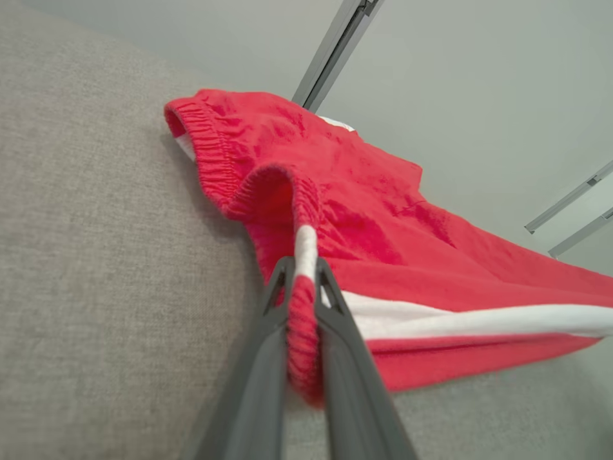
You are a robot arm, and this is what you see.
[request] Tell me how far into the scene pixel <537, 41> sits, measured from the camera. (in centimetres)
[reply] It's 65.7 cm away.
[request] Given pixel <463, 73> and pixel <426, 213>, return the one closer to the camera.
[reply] I'd say pixel <426, 213>.
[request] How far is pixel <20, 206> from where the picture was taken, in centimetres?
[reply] The depth is 12.4 cm.
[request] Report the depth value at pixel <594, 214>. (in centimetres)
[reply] The camera is 97.9 cm from pixel <594, 214>.
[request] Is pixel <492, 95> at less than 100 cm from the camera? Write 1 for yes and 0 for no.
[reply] 1
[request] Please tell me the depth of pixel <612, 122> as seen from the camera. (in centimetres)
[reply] Looks like 84.9 cm.
